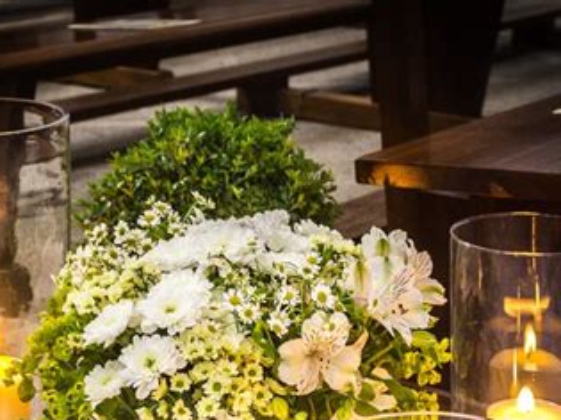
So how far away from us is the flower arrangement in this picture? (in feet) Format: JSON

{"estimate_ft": 5.8}

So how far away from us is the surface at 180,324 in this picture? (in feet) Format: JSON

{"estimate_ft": 5.8}

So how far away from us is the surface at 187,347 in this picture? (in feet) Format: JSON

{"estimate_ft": 5.8}

